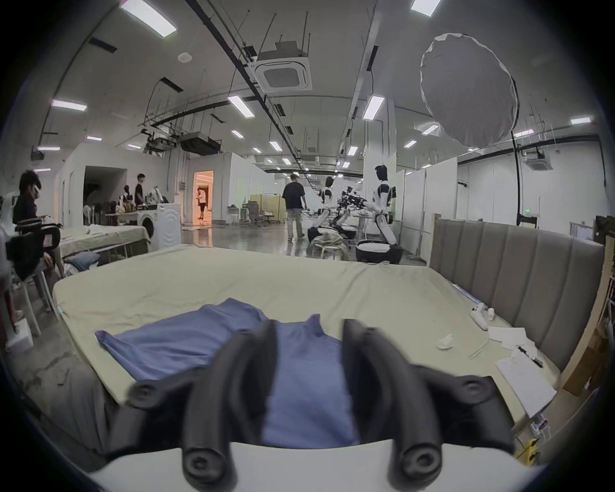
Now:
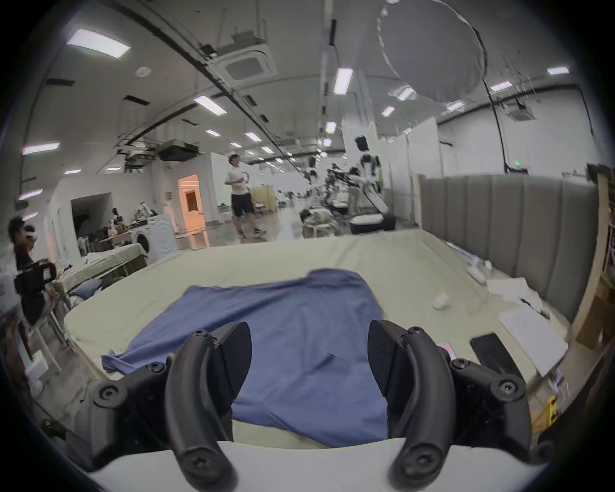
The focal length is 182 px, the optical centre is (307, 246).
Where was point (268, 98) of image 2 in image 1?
[297, 111]
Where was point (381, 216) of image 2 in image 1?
[388, 247]
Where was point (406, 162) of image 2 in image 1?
[421, 198]
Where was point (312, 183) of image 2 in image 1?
[325, 202]
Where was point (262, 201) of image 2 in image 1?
[272, 210]
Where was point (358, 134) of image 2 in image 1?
[379, 162]
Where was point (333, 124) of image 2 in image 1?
[355, 148]
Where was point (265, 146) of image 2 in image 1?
[285, 157]
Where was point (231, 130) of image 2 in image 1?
[255, 135]
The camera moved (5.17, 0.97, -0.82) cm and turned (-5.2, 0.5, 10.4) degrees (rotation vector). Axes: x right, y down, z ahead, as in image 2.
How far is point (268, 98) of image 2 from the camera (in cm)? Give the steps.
In image 1: (297, 111)
Lens distortion: too large to triangulate
Depth by eye ~ 582.4 cm
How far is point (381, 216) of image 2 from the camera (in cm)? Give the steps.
In image 1: (388, 247)
Lens distortion: small
With the camera's turn undone = (388, 247) rotated by (5.2, -0.5, -10.4) degrees = (384, 216)
Parallax in x = 384 - 381 = 3 px, too small to triangulate
Depth by eye ~ 251.4 cm
